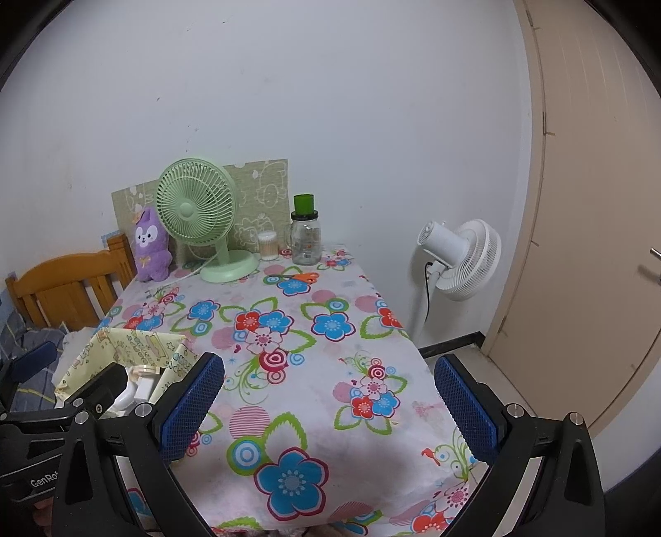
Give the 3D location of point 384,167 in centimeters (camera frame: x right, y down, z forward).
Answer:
(18.1, -37.0, 74.0)

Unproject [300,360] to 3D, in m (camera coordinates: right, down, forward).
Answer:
(-0.045, 0.125, 0.395)

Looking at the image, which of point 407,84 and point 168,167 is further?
point 407,84

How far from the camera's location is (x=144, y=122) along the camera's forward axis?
19.34 inches

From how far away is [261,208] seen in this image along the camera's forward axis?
0.73 metres

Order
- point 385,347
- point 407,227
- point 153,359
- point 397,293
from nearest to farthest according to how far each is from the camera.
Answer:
point 153,359
point 385,347
point 407,227
point 397,293

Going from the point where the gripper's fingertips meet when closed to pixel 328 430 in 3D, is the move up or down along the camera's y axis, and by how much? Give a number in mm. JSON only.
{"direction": "down", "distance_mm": 152}

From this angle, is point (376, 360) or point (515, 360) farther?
point (515, 360)

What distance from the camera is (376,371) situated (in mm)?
372

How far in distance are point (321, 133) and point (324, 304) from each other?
19.53 inches

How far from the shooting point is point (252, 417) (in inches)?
11.79

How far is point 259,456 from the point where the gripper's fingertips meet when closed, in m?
0.23

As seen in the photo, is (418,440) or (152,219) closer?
(418,440)

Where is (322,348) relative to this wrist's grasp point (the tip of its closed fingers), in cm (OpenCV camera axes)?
(-1.1, 7.3, 29.1)

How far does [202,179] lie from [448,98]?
827mm

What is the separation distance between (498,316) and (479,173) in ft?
2.56

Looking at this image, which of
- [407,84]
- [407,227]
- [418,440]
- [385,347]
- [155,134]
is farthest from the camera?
[407,227]

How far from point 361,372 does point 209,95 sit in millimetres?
786

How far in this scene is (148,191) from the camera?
604 mm

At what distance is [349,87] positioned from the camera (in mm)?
588

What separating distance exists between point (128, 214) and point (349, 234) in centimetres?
75.2

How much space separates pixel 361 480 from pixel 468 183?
3.240ft

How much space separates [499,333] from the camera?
1155mm

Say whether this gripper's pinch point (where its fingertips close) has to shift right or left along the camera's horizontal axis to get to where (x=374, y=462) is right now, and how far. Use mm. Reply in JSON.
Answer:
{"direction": "right", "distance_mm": 54}

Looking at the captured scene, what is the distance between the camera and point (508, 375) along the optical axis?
1.08 m

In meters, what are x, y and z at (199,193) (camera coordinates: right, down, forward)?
(-0.273, -0.191, 0.465)

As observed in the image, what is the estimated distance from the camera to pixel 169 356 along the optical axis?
1.021 feet
